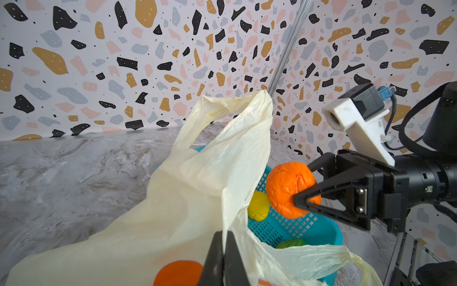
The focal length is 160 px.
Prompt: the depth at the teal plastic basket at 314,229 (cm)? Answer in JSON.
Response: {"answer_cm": 37.4}

